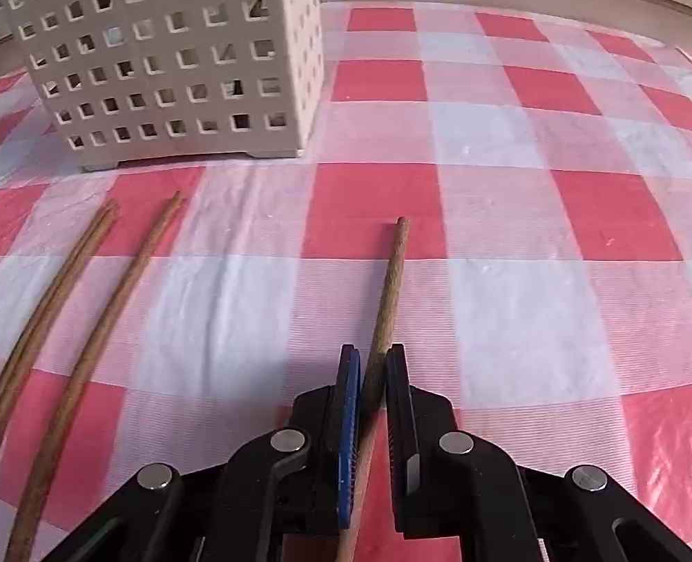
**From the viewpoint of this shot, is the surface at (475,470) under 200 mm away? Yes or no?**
yes

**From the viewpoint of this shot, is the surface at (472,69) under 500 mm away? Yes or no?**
yes

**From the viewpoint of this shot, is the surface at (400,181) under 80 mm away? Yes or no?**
no

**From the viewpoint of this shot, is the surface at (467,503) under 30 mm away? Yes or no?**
no

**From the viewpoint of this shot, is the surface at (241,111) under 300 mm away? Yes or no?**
yes

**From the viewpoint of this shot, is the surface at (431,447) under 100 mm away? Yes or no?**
yes

